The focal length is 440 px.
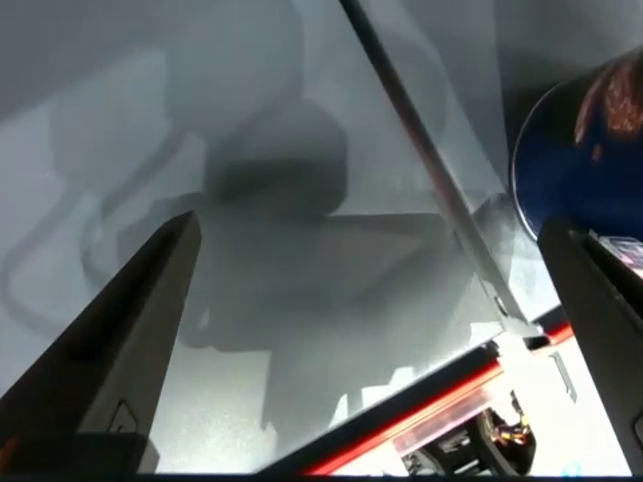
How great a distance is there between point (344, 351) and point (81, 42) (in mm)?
131

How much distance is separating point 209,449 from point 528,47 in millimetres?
174

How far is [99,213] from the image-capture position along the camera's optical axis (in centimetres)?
14.3

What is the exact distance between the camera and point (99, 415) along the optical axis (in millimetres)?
74

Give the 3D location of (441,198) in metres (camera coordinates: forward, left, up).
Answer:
(0.150, -0.042, 0.014)

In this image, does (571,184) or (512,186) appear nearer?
(571,184)

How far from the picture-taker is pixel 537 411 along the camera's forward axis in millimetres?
993

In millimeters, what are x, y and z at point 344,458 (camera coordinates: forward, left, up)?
(148, -8, -75)

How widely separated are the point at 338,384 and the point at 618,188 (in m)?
0.100

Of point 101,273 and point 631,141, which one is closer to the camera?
point 631,141

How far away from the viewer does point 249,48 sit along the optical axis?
0.145 meters

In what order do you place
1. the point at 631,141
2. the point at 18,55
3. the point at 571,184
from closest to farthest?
the point at 631,141
the point at 571,184
the point at 18,55

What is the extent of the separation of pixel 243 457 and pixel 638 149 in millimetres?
142

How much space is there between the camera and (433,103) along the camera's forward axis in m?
0.149

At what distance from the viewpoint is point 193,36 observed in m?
0.144

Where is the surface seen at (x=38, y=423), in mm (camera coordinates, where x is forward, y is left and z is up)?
(69, 44, -28)

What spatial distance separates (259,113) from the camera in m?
0.146

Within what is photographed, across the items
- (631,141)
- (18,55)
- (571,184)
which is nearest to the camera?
(631,141)

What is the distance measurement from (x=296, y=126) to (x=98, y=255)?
7.7cm

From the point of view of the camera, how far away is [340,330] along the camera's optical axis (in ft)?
0.482

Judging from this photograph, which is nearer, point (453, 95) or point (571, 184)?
point (571, 184)

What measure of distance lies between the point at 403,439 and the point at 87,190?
134 millimetres

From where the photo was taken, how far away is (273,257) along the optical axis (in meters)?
0.146
